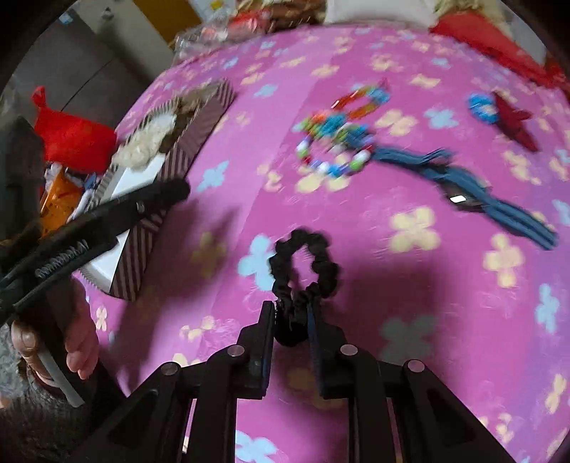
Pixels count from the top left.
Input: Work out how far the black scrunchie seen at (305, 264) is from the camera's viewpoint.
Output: 15.3 centimetres
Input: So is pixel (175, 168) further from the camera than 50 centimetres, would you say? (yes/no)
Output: no
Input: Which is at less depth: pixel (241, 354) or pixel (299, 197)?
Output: pixel (241, 354)
